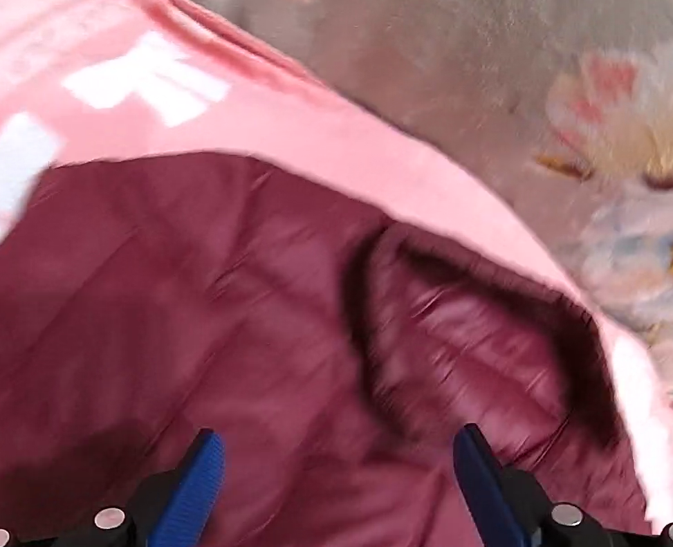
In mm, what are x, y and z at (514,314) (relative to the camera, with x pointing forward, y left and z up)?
(266, -119, -25)

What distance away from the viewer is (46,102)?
0.19 metres

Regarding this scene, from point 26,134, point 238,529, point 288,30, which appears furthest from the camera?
point 288,30

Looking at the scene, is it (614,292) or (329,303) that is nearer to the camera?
(329,303)

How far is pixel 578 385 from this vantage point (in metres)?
0.27

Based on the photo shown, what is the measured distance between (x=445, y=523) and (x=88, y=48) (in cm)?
35.6

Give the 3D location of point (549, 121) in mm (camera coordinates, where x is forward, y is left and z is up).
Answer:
(274, -156, 117)

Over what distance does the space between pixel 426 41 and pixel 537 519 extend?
0.941ft

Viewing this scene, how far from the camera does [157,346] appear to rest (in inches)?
6.17

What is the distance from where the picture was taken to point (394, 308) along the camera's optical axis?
8.16 inches

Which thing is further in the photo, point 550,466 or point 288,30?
point 288,30

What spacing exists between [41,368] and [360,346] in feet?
0.48

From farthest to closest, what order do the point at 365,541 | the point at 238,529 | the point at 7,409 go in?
the point at 365,541
the point at 238,529
the point at 7,409

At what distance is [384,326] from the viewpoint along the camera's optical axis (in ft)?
0.67

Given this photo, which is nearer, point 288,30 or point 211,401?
point 211,401

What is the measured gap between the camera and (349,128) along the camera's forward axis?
1.020 ft

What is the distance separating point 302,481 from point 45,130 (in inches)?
8.83

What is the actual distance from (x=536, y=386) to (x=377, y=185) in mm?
178

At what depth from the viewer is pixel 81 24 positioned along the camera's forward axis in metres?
0.22

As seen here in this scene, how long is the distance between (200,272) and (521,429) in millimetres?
216

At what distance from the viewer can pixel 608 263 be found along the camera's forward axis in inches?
14.93

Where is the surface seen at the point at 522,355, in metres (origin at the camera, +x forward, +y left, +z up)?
(0.265, -0.126, -0.054)

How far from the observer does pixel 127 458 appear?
129 millimetres
